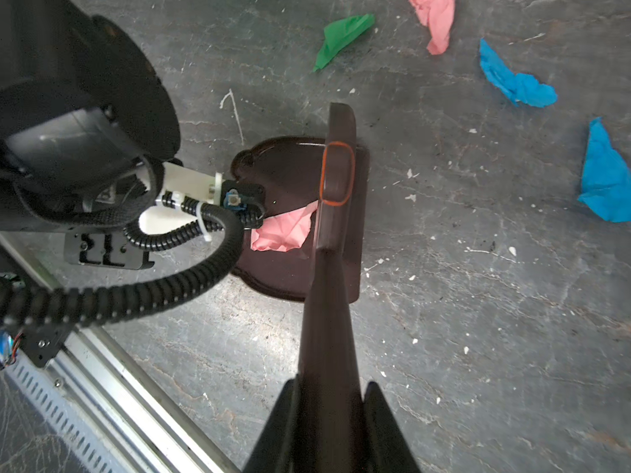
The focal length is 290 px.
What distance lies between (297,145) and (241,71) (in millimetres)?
124

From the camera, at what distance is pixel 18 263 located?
43.0 centimetres

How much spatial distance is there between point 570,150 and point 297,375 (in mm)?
333

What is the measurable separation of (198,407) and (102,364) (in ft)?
0.479

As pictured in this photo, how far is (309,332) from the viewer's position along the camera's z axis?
0.107 meters

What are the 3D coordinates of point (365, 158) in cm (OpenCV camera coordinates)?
(5.4, -7.9, 30.5)

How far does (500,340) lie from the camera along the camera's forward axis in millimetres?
275

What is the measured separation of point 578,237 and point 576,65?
0.529 feet

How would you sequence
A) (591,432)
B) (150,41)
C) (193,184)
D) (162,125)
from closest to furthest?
(162,125)
(193,184)
(591,432)
(150,41)

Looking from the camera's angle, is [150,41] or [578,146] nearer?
[578,146]

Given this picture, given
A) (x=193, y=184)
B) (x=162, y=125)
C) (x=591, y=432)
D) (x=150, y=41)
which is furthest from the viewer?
(x=150, y=41)

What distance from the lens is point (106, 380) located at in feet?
1.268

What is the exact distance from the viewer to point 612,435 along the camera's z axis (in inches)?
9.81

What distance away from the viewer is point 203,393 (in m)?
0.352

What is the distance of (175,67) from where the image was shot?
0.381 metres

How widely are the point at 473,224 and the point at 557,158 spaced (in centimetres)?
10.1

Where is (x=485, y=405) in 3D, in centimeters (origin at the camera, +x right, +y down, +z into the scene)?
(16.9, 15.7, 27.6)

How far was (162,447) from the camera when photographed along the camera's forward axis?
14.27 inches

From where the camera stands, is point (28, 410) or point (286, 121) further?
point (28, 410)

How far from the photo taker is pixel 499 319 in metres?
0.276

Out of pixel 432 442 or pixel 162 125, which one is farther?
pixel 432 442

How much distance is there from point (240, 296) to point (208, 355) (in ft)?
0.257

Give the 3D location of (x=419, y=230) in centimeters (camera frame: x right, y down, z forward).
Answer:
(11.1, -0.6, 29.8)
